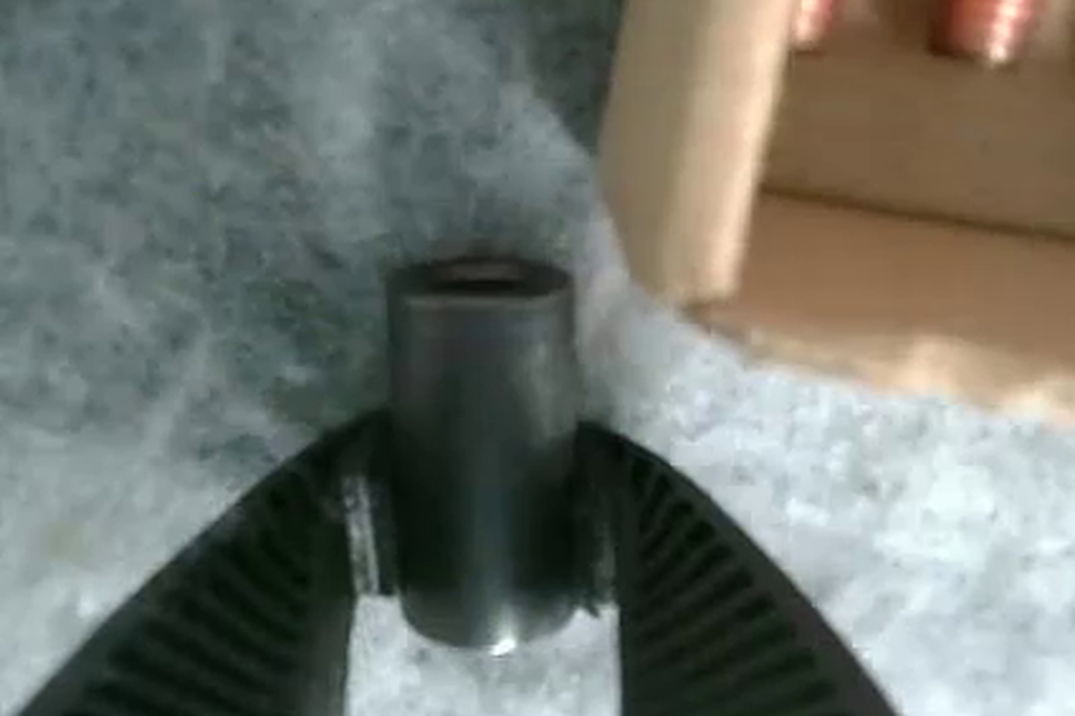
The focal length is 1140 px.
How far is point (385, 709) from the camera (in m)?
0.110
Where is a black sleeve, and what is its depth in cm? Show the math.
Location: (486, 393)
Endpoints: (440, 262), (494, 653)
Span in pixels = √((494 − 440)² + (653 − 262)²) = 395 px
Physical span ≈ 3.5 cm
Distance from the camera = focal length × physical span / span in pixels = 1140 × 3.5 / 395 = 10.1 cm
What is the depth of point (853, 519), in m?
0.104
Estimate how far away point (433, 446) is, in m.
0.095
